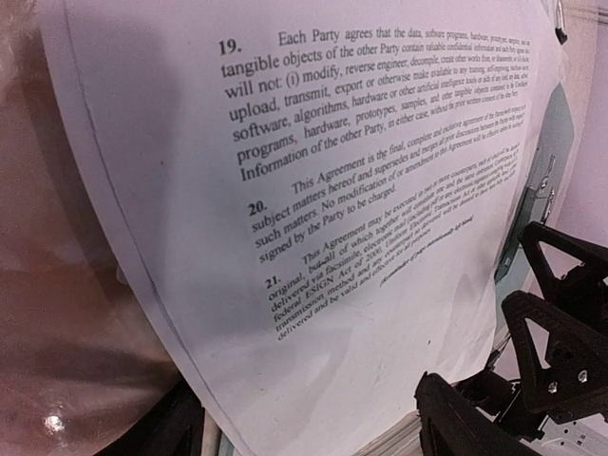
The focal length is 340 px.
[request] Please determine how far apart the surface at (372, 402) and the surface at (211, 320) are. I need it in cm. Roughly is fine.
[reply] 15 cm
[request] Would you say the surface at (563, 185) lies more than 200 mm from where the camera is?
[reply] Yes
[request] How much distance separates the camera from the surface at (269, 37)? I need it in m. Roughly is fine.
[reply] 0.06 m
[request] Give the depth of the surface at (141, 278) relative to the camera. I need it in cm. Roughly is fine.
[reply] 7 cm
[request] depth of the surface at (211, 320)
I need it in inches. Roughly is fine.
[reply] 3 in
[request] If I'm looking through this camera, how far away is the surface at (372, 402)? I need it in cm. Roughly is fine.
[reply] 18 cm
